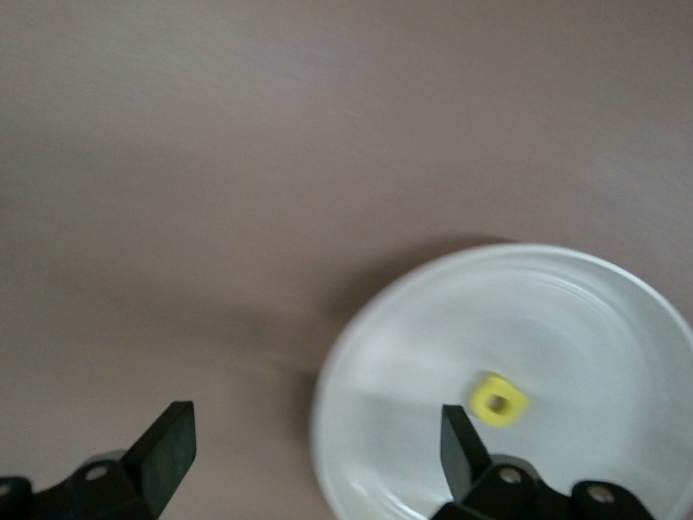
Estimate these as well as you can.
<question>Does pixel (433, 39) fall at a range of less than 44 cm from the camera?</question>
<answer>yes</answer>
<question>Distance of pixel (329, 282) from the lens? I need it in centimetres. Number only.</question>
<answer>22.4</answer>
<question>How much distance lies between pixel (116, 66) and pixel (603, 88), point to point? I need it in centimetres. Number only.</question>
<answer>24.0</answer>
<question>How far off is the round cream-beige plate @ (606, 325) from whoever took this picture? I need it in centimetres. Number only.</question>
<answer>21.4</answer>
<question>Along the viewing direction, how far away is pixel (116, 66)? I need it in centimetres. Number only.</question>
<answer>20.7</answer>
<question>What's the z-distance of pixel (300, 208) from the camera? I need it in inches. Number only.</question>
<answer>8.5</answer>
